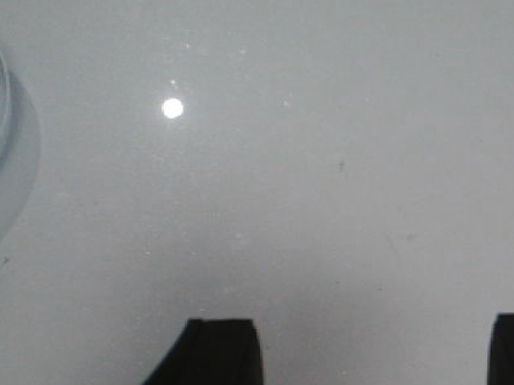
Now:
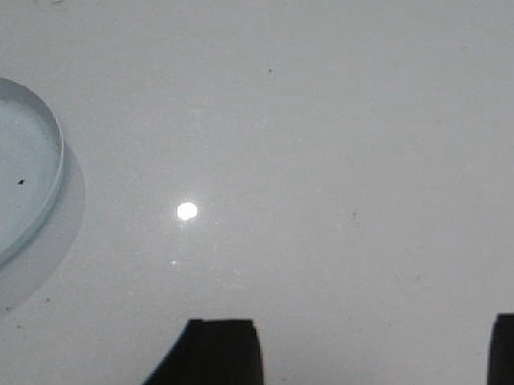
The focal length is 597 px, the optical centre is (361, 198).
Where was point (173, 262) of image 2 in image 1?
[145, 215]
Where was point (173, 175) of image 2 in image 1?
[142, 113]
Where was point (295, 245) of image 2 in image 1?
[281, 197]
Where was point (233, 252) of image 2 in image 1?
[212, 204]
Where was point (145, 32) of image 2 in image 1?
out of view
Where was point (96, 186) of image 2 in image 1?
[55, 125]
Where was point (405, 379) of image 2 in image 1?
[397, 346]
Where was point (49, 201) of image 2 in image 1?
[2, 144]
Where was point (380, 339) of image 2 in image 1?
[372, 302]
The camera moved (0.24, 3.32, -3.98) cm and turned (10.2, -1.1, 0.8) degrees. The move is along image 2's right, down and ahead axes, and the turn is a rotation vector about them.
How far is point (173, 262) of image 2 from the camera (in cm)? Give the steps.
Match in image 1: (145, 215)
Lens distortion: small
Without the rotation = (145, 215) rotated by (-10.2, 1.1, -0.8) degrees = (154, 326)
Shift in y = 326 - 262 = 64 px
Pixels from centre = 326 - 198 = 128 px
Depth = (focal length * move down - pixels from centre * move ahead) / shift = (597 * 3.32 - 128 * (-3.98)) / 64 = (1982.04 - (-509.44)) / 64 = 2491.48 / 64 = 38.9 cm
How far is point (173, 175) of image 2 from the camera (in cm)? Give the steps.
Match in image 1: (142, 113)
Lens distortion: small
Without the rotation = (142, 113) rotated by (-10.2, 1.1, -0.8) degrees = (156, 223)
Shift in y = 223 - 175 = 48 px
Pixels from centre = 223 - 198 = 25 px
Depth = (focal length * move down - pixels from centre * move ahead) / shift = (597 * 3.32 - 25 * (-3.98)) / 48 = (1982.04 - (-99.5)) / 48 = 2081.54 / 48 = 43.4 cm
